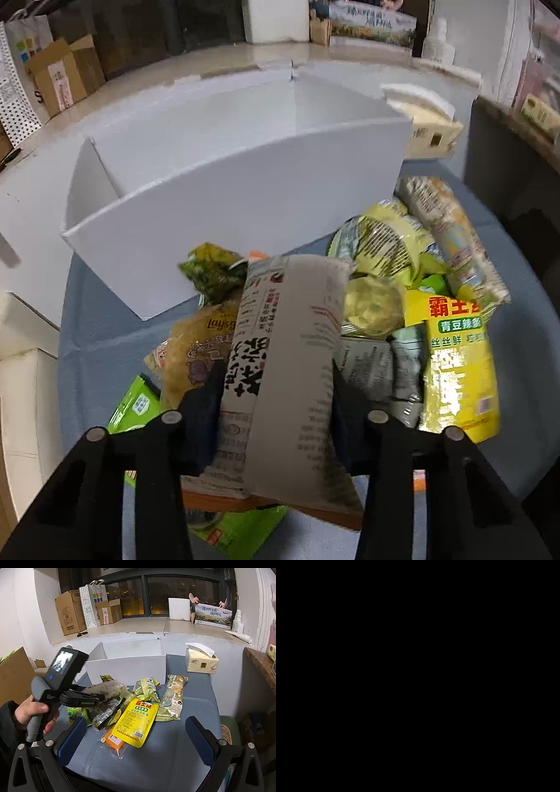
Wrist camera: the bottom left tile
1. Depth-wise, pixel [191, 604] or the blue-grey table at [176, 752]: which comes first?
The blue-grey table at [176, 752].
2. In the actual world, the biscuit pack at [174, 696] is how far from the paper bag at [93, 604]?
About 0.929 m.
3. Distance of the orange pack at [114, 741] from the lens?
About 0.258 m.
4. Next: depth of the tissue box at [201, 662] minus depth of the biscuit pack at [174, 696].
About 0.102 m.
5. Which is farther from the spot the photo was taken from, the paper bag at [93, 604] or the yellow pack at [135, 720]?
The paper bag.
